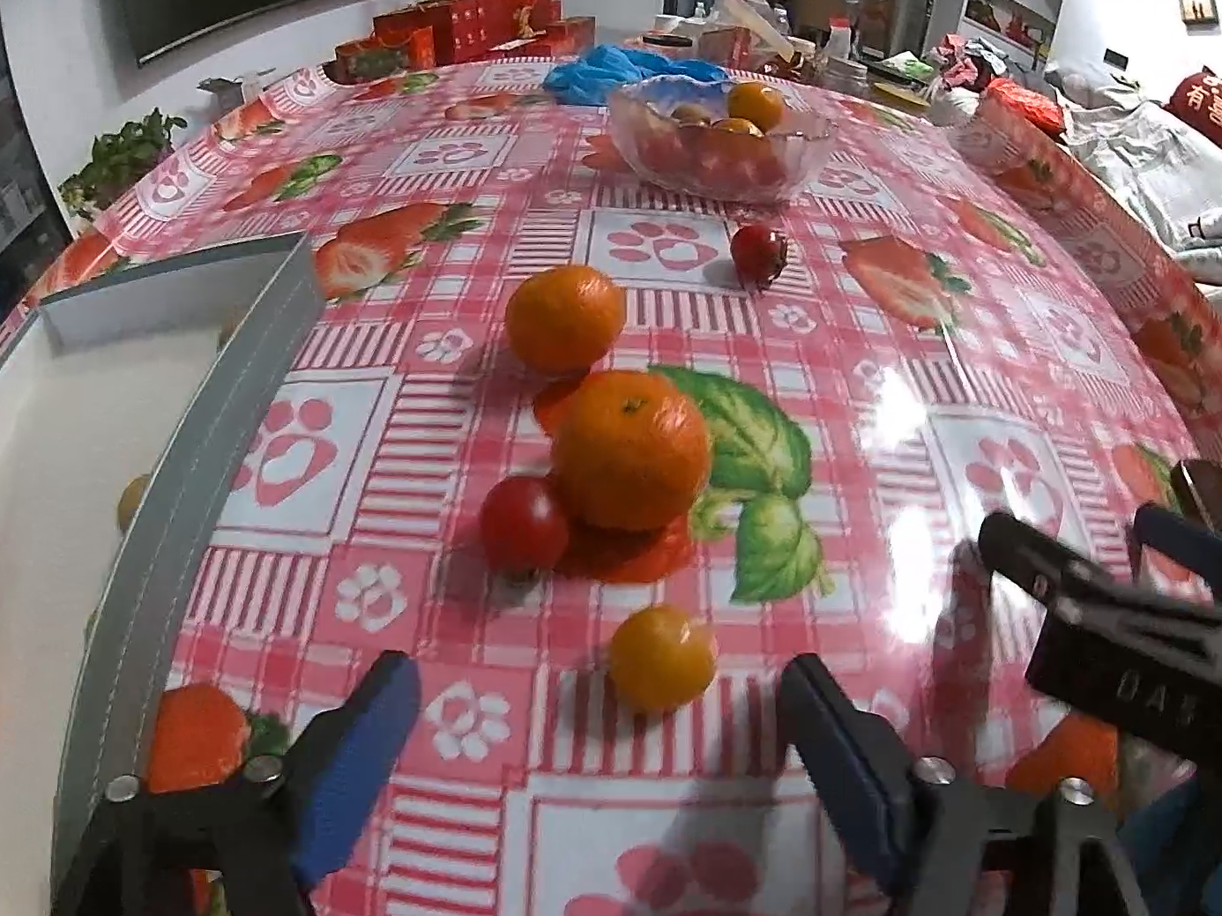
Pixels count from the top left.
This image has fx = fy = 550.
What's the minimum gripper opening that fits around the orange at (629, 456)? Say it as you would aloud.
thirty-eight millimetres

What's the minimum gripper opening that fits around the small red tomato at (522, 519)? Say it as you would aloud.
twenty millimetres

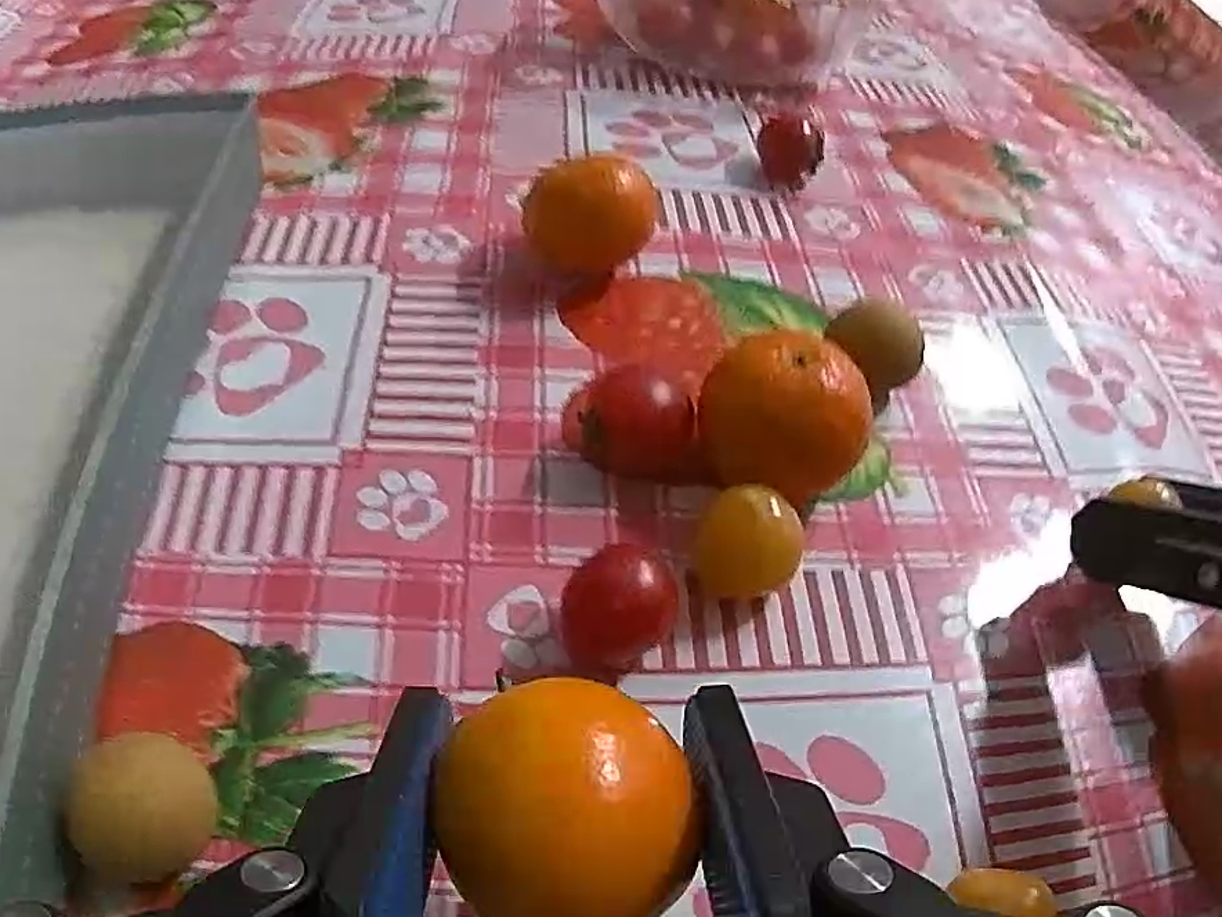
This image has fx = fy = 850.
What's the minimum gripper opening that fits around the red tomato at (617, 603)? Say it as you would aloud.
twenty-four millimetres

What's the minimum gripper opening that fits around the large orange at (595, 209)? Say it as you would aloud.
thirty-six millimetres

